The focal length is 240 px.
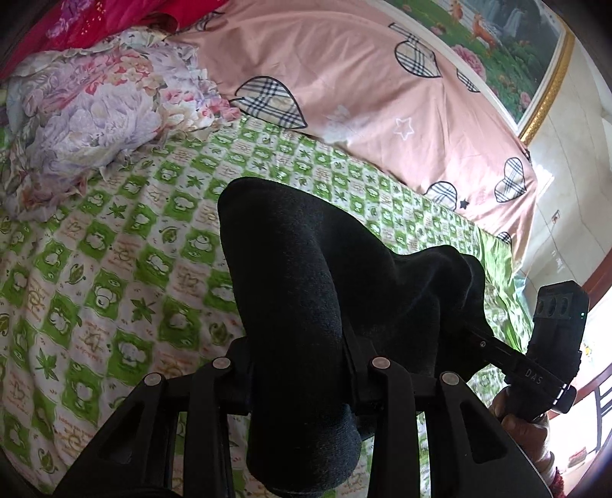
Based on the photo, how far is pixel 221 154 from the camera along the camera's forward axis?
1.155 feet

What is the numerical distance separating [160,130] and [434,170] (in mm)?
651

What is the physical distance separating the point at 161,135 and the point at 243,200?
31.0cm

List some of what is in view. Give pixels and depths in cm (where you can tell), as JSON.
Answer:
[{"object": "pink quilt", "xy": [344, 77], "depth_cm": 39.4}, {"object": "green patterned bed sheet", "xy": [115, 268], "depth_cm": 18.0}, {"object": "floral pillow", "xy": [96, 115]}, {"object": "framed painting", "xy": [516, 46]}]

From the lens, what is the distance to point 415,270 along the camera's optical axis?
5.93 inches

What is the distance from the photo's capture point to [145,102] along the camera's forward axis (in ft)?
0.811

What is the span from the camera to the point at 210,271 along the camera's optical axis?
23.6cm

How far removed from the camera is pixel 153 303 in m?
0.184

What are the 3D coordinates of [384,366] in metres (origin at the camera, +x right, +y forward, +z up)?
(0.030, 0.075, -0.039)

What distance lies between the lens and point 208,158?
33.2 centimetres

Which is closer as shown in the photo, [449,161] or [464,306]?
[464,306]

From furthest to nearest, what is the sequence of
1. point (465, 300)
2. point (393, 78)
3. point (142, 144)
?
point (393, 78) > point (142, 144) > point (465, 300)

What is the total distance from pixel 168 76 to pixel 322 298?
1.470 ft

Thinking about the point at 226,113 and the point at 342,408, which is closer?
the point at 342,408

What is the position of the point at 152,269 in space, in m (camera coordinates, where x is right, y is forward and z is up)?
(-0.147, 0.200, -0.011)

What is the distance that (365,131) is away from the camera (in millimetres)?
457

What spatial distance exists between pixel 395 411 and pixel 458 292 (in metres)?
0.155

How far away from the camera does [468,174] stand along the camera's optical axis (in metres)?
0.566
